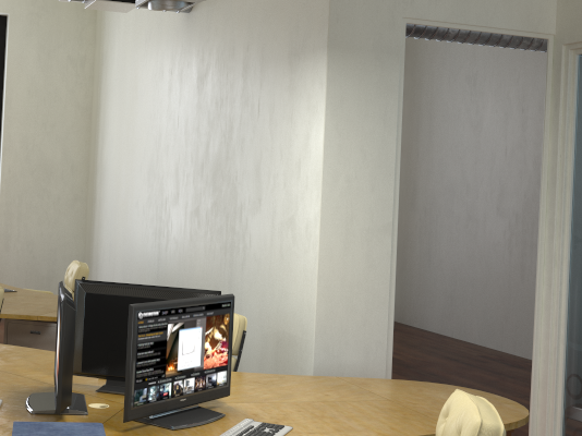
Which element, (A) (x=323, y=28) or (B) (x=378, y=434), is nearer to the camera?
(B) (x=378, y=434)

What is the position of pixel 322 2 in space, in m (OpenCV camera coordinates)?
(0.20, -1.44, 6.45)

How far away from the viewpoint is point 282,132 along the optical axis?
6.96m

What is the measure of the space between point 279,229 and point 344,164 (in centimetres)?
80

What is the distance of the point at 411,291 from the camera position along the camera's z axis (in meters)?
14.2

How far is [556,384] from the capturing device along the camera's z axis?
278 inches

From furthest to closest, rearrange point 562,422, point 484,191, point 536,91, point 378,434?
1. point 484,191
2. point 536,91
3. point 562,422
4. point 378,434

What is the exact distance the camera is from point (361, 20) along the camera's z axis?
6450 millimetres

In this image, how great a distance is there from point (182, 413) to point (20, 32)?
890 cm

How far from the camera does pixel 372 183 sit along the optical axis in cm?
653

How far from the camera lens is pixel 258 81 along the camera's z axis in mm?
7399

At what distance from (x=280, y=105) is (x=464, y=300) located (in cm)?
671

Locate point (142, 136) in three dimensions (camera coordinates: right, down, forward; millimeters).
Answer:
(-1612, -879, 10330)

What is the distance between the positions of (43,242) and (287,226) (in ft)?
21.2

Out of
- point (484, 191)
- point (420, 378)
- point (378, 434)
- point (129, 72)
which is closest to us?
point (378, 434)

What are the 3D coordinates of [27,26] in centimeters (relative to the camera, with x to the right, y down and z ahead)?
(-343, -250, 1222)

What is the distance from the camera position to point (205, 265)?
27.4 ft

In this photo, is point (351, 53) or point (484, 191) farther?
point (484, 191)

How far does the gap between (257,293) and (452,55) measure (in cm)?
717

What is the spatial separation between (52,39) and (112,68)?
1275mm

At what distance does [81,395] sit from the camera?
187 inches

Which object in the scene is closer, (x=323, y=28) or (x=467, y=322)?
(x=323, y=28)

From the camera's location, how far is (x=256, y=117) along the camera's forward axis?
24.3 feet
